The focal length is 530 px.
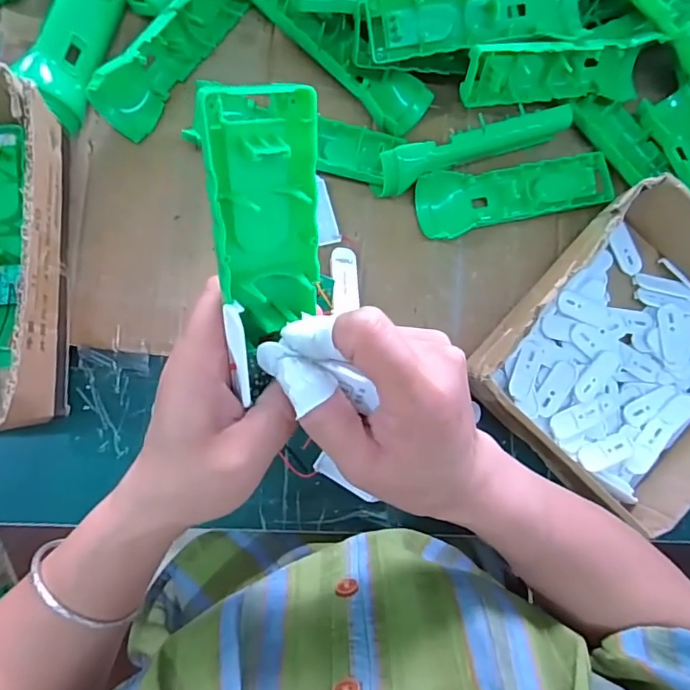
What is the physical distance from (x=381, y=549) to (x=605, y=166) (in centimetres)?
35.3

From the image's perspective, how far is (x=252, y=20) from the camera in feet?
1.403

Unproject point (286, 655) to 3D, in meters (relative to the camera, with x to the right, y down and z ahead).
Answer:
(-0.028, 0.150, 0.254)

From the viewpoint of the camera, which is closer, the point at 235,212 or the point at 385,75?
the point at 235,212

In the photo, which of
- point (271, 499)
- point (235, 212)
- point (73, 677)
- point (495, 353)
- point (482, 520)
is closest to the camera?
point (235, 212)

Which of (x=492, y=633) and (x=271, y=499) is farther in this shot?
(x=271, y=499)

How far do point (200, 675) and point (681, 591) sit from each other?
0.266 metres

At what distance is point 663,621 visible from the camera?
0.272 m

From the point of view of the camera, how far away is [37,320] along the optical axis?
0.331 meters

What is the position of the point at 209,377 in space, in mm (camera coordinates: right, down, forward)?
(-55, 13, 216)

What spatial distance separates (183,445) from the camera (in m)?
0.214

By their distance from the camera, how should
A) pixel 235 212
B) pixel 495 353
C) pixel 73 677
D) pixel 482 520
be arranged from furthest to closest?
pixel 495 353, pixel 73 677, pixel 482 520, pixel 235 212

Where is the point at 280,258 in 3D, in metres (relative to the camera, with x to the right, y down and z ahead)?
(-0.026, -0.036, 0.219)

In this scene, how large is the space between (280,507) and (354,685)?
181 mm

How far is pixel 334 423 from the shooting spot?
208 millimetres

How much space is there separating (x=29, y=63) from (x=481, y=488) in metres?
0.398

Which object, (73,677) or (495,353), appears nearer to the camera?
(73,677)

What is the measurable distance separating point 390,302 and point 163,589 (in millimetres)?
309

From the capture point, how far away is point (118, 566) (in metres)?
0.249

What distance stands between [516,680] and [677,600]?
127mm

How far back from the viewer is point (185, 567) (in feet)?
1.481

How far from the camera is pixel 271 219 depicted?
0.213m

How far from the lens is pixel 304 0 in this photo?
0.381 metres
